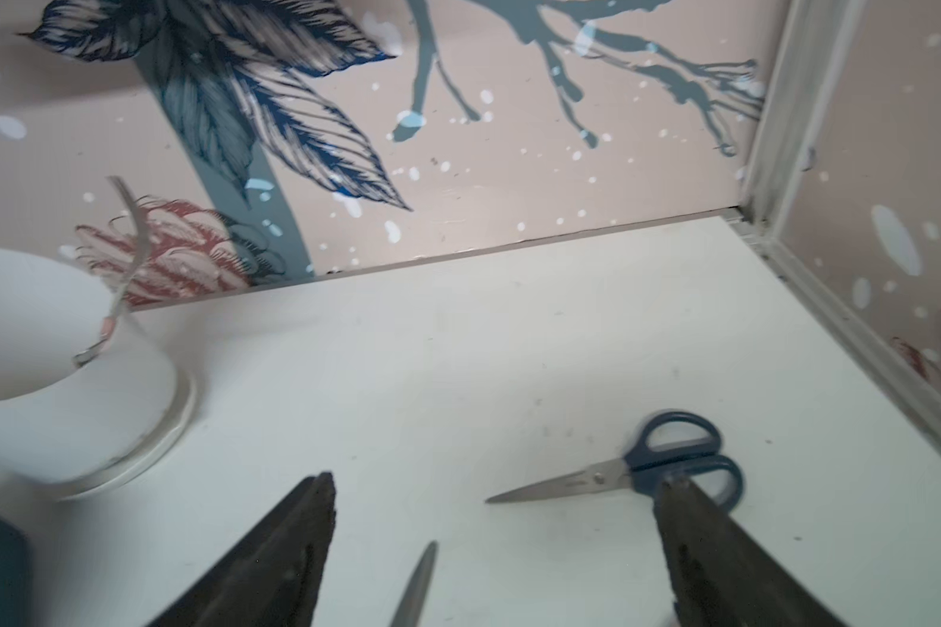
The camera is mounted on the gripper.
What side-to-side motion aligns the claw with the black-handled scissors? 4.0in right.
What left-right shift would put the TCP in line with the white cup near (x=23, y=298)? 14.1in left.
Give the along-axis distance from the fingertip plane to the black-handled scissors. 4.9in.
fingertips to the white cup, forward component along the tool axis only? 7.8in.
